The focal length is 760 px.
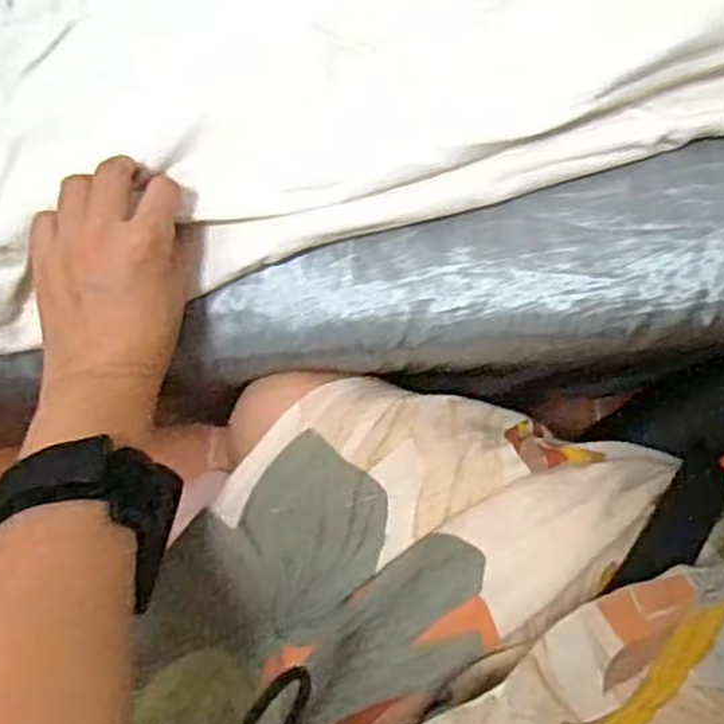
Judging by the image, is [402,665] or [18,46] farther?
[18,46]

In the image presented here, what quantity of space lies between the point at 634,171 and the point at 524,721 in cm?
29.9

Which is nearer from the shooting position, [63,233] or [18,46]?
[63,233]

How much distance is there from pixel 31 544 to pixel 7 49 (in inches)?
12.38

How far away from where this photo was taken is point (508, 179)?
440 millimetres

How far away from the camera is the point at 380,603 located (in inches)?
17.45

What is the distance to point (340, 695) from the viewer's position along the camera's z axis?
0.455 metres

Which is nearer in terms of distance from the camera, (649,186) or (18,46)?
(649,186)

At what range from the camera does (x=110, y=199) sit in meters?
0.434

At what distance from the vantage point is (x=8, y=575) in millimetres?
358

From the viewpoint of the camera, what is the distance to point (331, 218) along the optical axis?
18.25 inches

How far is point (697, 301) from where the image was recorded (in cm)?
43.1

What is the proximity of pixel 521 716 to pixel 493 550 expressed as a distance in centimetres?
12.2

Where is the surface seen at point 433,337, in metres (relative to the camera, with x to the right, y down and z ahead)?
(0.047, -0.018, 0.470)

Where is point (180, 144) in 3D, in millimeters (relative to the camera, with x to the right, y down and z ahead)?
(-104, -135, 479)

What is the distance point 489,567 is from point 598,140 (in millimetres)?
250

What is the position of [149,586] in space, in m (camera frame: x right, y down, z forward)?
(-0.095, 0.102, 0.444)

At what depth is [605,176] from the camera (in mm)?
444

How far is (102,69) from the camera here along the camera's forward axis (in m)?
0.498

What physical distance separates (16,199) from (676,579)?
0.413m

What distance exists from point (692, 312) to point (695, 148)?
106mm
